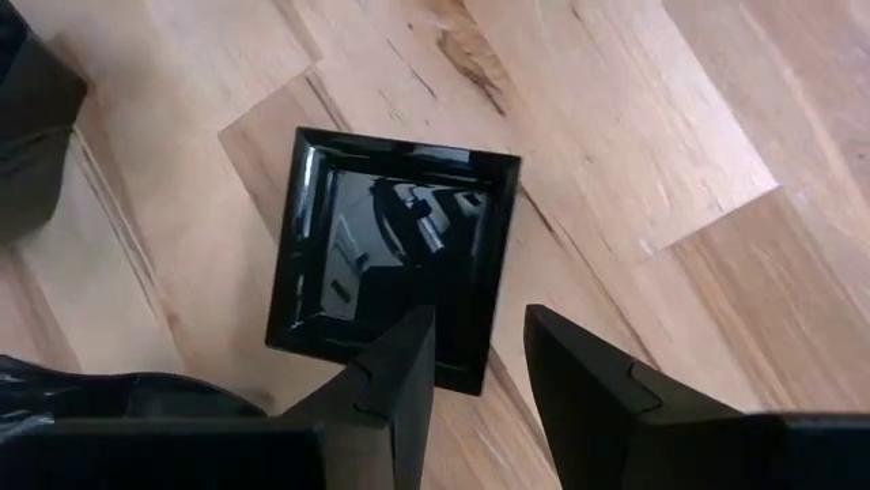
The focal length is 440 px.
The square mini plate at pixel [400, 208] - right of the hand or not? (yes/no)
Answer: No.
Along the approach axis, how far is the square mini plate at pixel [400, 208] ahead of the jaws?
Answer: Roughly 32 millimetres.
